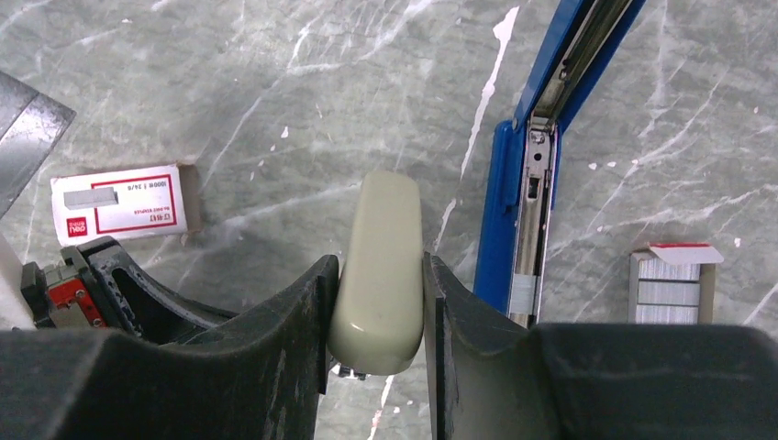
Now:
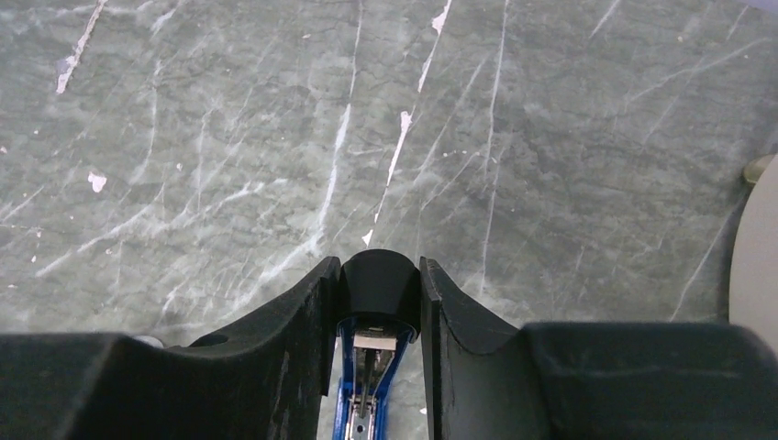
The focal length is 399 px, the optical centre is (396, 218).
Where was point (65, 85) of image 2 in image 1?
out of view
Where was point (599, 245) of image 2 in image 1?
out of view
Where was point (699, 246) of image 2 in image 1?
out of view
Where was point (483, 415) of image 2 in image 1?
on the gripper
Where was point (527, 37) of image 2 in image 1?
out of view
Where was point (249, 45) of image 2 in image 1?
out of view
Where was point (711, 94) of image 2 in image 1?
out of view
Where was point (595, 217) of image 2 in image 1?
out of view
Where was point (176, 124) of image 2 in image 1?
out of view
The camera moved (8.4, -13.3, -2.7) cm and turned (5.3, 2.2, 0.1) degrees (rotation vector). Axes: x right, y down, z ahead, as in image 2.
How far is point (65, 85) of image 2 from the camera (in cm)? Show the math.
In image 1: out of view, so can't triangulate
Estimated depth ≈ 26.2 cm
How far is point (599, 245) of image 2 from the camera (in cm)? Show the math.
In image 1: out of view, so can't triangulate
Estimated depth ≈ 26.9 cm
